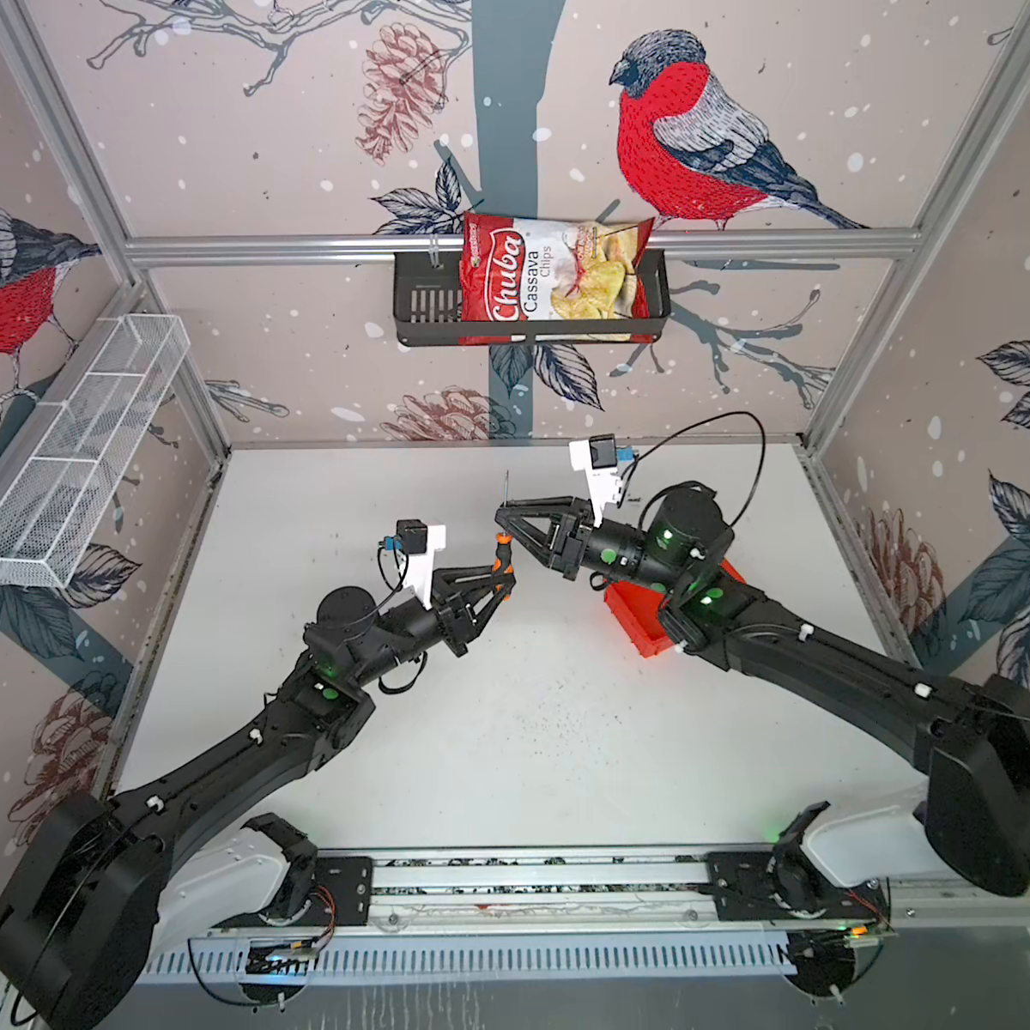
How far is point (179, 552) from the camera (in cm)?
113.6
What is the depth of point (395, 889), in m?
0.76
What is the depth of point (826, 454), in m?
1.26
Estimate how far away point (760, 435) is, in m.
0.54
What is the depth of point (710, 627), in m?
0.59
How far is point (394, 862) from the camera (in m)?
0.78
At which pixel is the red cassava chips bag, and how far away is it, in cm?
(541, 270), 88.8 cm
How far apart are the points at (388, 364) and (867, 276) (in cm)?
81.3
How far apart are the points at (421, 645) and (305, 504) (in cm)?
55.9
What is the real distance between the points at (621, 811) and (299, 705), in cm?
46.1
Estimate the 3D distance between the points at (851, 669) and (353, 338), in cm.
90.4
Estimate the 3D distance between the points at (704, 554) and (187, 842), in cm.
47.4
